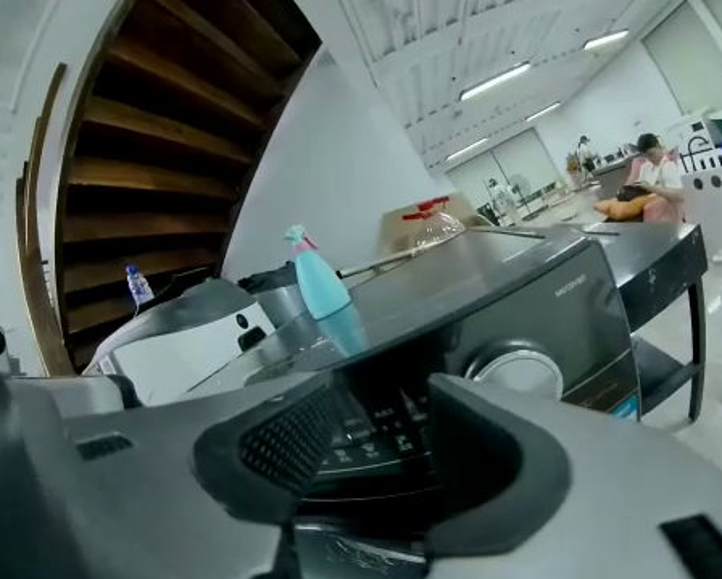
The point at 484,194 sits 584.7 cm from the camera.
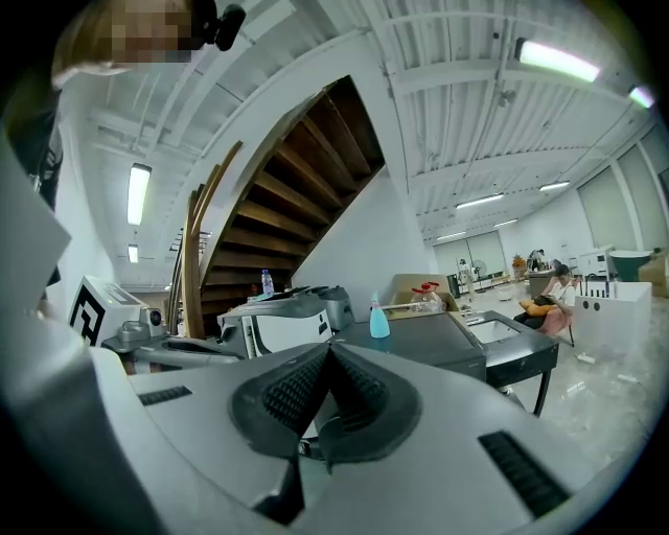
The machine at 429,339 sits 49.7 cm from the camera.
